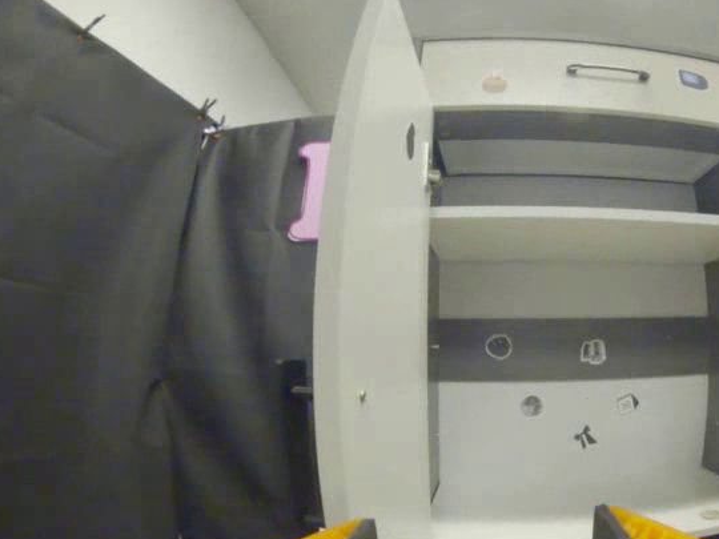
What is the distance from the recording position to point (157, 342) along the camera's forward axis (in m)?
0.964

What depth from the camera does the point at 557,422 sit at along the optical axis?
63.9 centimetres

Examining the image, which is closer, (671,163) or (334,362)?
(334,362)

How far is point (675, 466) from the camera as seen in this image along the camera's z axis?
0.537 m

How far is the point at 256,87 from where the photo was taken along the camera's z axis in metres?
2.225

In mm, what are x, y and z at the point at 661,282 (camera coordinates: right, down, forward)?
(544, 17, 634)

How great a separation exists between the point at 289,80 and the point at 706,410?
2.758 meters

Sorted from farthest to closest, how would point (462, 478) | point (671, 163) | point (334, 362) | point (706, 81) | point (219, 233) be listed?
point (219, 233), point (462, 478), point (671, 163), point (706, 81), point (334, 362)

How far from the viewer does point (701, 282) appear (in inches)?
23.87

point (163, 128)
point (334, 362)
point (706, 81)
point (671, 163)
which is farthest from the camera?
point (163, 128)

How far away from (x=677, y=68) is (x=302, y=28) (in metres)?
2.027

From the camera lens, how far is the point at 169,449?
0.879m

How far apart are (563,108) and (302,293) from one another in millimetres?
671

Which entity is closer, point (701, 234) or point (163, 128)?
point (701, 234)

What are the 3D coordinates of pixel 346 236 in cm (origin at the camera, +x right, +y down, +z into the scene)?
(-0.8, -2.2, 25.1)

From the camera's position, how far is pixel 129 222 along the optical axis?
108.5 centimetres

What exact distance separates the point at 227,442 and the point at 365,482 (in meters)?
0.745

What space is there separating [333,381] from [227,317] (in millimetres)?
793

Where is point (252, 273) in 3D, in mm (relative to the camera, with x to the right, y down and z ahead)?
(-255, 6, 986)

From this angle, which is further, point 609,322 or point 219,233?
point 219,233

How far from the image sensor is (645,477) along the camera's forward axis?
21.76 inches

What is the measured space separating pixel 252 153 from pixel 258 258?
13.72 inches

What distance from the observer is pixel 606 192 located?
68.7 cm
